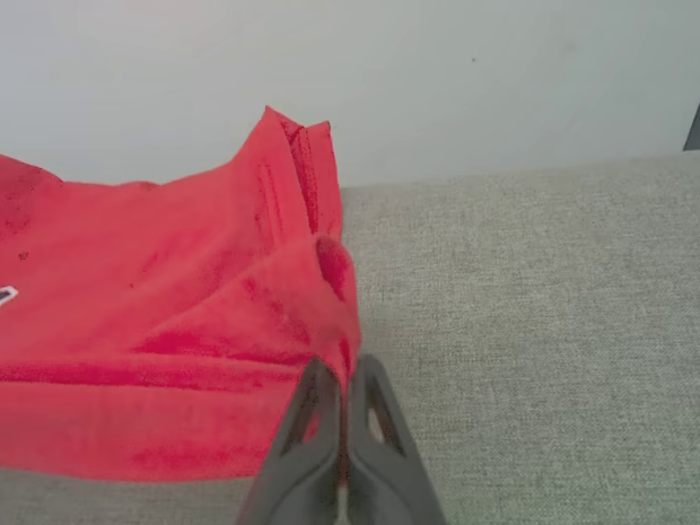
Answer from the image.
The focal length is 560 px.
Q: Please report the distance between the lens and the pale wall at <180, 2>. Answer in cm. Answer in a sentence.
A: It's about 37.6 cm away.
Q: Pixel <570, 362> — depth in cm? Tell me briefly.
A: 19.0 cm, roughly.
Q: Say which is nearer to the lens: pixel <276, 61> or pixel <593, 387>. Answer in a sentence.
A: It looks like pixel <593, 387> is nearer.
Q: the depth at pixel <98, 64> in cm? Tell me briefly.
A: 41.4 cm or so.
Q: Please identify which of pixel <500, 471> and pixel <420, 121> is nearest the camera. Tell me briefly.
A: Closer: pixel <500, 471>
